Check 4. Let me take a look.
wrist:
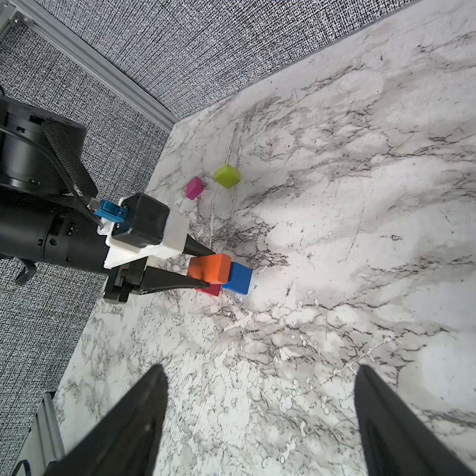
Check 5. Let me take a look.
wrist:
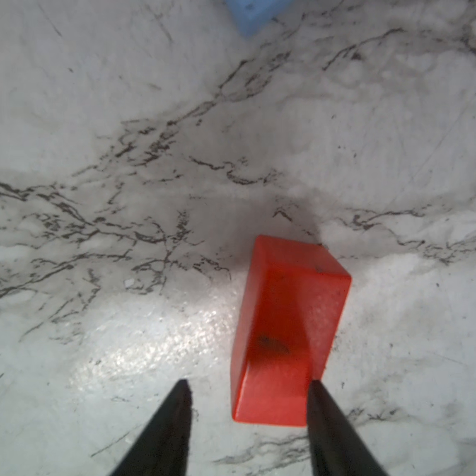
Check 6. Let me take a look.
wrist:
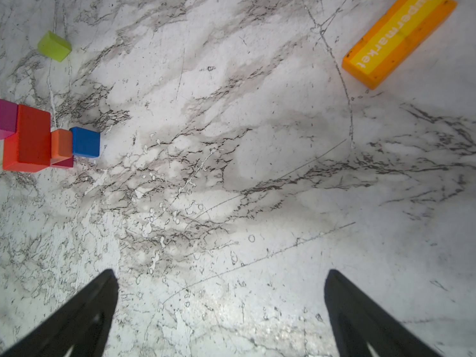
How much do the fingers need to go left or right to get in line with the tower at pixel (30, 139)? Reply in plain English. To be in line with the tower at pixel (30, 139), the fingertips should slide 20cm left.
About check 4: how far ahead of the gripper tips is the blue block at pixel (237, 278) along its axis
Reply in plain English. Along where the gripper points, the separation between its tips and the blue block at pixel (237, 278) is 19cm.
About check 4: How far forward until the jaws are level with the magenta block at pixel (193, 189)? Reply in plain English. Counting only the direction the gripper points, the magenta block at pixel (193, 189) is ahead of the jaw tips by 41cm.
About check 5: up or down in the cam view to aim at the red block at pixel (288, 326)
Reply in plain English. Going by the hand-eye camera, the hand must shift toward the red block at pixel (288, 326) up.
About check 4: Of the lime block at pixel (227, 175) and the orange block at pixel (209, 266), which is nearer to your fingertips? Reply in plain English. Between the lime block at pixel (227, 175) and the orange block at pixel (209, 266), the end effector is closest to the orange block.
